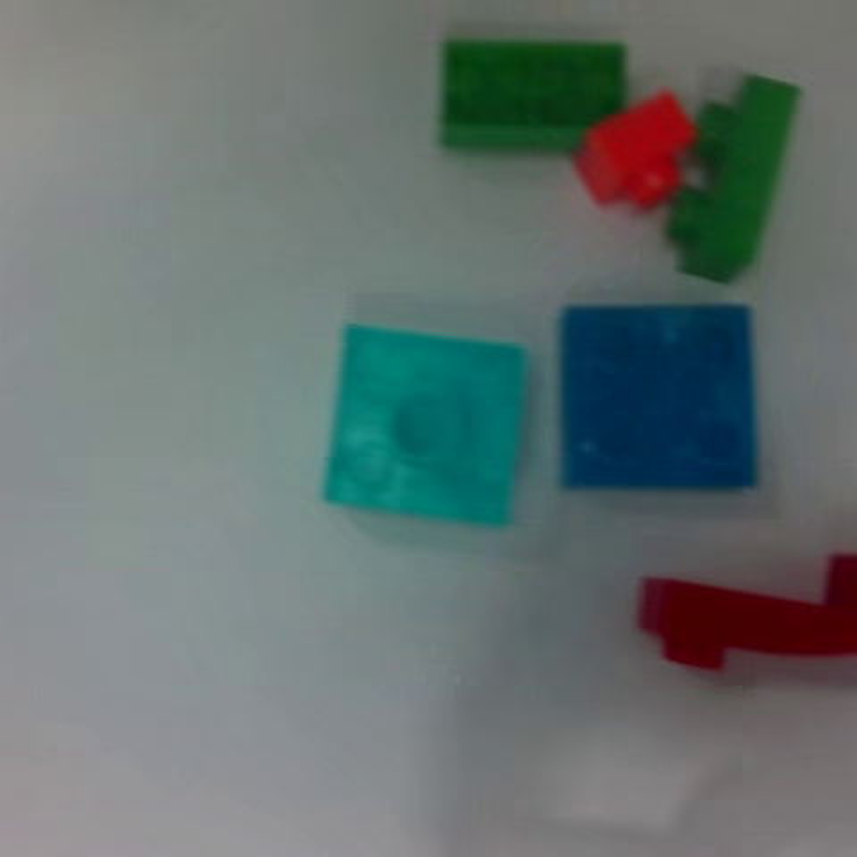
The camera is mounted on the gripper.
If the dark red block at pixel x=629, y=156 were nudged away from the picture's centre line, which way would it travel, right or left?
[a] left
[b] right
b
Which border of the image, right or left, is farther from the dark red block at pixel x=629, y=156?
[a] right
[b] left
b
If a hand at the photo's centre reaches for the blue square block at pixel x=656, y=375, does it go right or left?
[a] left
[b] right
b
